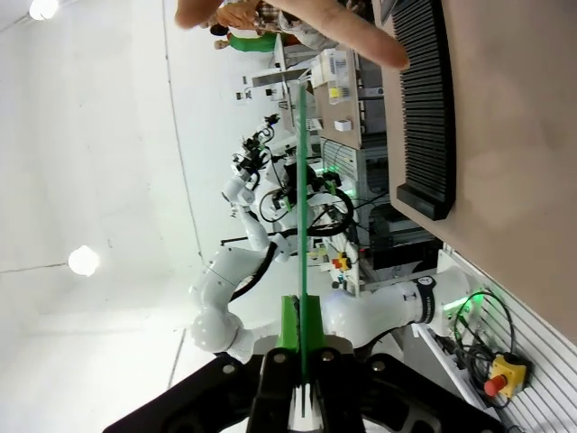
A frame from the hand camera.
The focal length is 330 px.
Estimate how far from the lens the point at 360,129 is. Use centimeters. 164
Which of these is closer to the viewer: the point at 521,382 or the point at 166,189? point at 521,382
Let me know how far beyond the point at 493,47 the point at 421,339 sits along the viewing direction. Use centimeters. 62
Based on this photo, what's the distance between the point at 240,114 and the point at 493,47? Use centimeters. 462
Please report the distance between the lens and the point at 86,238. Use centimeters. 479
Find the depth of the point at 240,114. Use centimeters. 464
